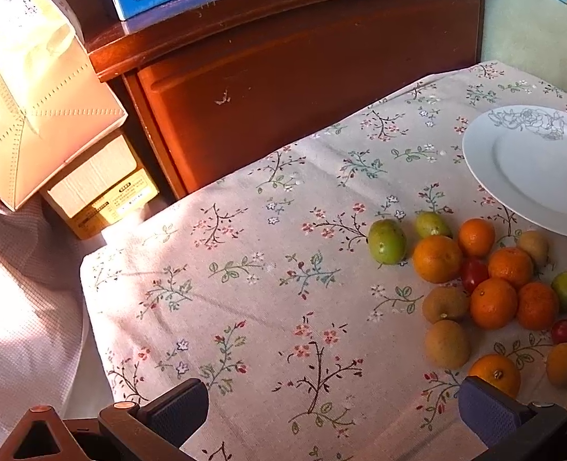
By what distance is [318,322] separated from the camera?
0.25 m

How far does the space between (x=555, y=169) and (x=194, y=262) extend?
1.113ft

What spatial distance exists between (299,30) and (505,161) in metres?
0.23

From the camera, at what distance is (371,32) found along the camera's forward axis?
37.3cm

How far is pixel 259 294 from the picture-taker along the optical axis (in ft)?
0.90

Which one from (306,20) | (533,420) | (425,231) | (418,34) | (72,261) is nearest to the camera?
(533,420)

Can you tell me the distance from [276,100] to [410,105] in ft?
0.50

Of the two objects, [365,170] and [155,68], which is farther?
[365,170]

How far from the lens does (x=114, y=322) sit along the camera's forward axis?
0.28 meters

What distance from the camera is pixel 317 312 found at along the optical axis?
0.837 feet

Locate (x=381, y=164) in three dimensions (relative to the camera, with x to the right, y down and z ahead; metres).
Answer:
(0.090, -0.063, 0.351)

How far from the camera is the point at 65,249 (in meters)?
0.47

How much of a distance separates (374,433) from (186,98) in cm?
30.3

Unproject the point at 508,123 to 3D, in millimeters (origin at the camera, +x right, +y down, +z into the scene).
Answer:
(231, -122, 348)

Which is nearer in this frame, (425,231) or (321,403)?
(321,403)

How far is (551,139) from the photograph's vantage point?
12.91 inches

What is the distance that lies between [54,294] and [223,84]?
0.32 metres

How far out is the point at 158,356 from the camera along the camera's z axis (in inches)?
9.86

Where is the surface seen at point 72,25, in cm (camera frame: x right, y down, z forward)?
(-20.1, -19.7, 28.5)

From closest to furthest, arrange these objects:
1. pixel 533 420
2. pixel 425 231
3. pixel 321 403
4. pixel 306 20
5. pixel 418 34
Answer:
pixel 533 420 → pixel 321 403 → pixel 425 231 → pixel 306 20 → pixel 418 34

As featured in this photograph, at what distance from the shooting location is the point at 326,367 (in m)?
0.23

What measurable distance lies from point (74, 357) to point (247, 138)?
1.186 feet

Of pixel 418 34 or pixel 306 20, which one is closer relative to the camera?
pixel 306 20
